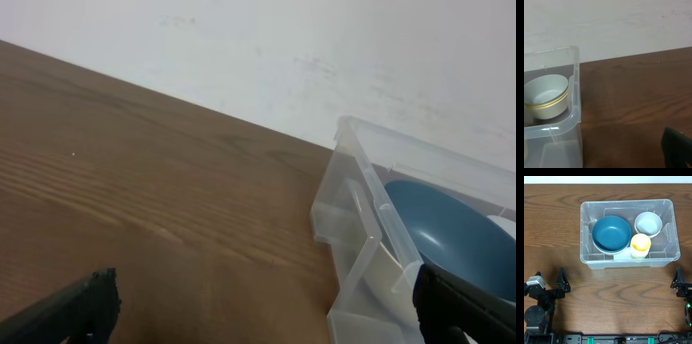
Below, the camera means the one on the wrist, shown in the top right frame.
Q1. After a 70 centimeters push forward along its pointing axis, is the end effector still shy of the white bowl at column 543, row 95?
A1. No

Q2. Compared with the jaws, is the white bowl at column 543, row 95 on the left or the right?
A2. Left

